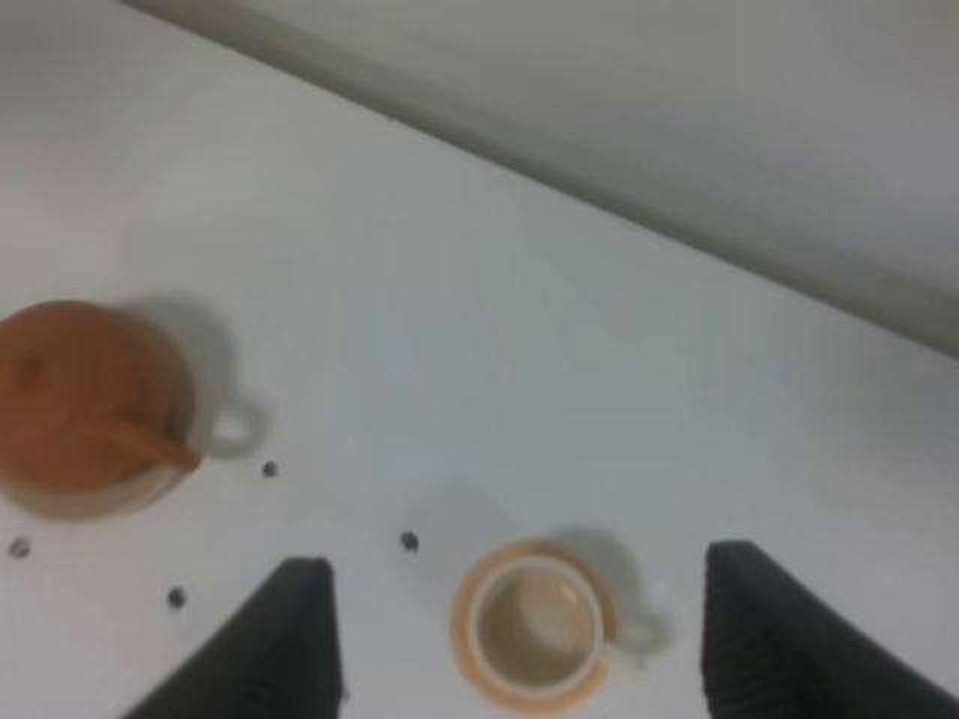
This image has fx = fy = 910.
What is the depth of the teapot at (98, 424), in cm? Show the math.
Physical size: about 8.4 cm
Edges: (98, 307), (98, 489)
Apparent size = 489 - 307 = 182 px
Depth = focal length * physical size / apparent size = 910 * 8.4 / 182 = 42.0 cm
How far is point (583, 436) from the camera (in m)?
0.454
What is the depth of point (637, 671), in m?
0.418
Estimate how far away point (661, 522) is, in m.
0.438
